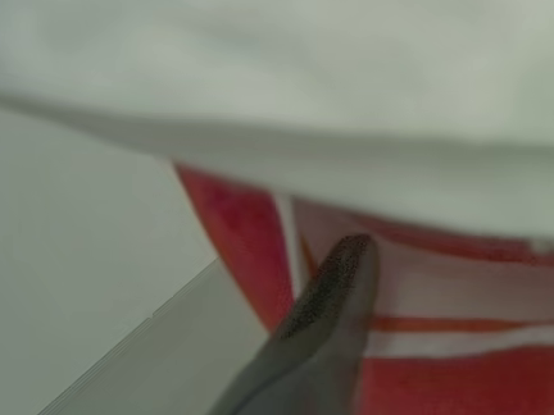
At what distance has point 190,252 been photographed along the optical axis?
2.798 feet

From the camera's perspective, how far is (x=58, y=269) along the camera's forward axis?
2.536 feet

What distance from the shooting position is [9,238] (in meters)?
0.74

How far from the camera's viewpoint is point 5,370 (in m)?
0.77

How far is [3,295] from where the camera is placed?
2.465ft

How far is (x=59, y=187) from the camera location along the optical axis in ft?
2.46

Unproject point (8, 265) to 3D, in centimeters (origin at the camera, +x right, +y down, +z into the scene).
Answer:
(-26.0, 5.9, 74.6)

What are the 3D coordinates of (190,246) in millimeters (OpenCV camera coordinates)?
(-100, 49, 849)

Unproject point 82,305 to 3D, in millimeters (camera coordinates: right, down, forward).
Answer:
(-206, 110, 799)

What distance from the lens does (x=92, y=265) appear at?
79.3 cm

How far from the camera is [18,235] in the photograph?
743mm

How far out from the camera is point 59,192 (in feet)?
2.47
